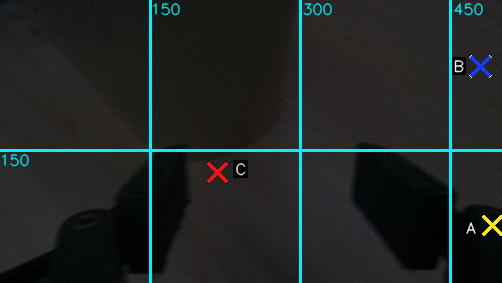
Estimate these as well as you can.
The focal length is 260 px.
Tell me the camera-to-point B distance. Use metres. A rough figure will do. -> ~0.23 m
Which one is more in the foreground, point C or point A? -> point A
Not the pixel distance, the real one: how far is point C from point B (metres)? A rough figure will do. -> ~0.25 m
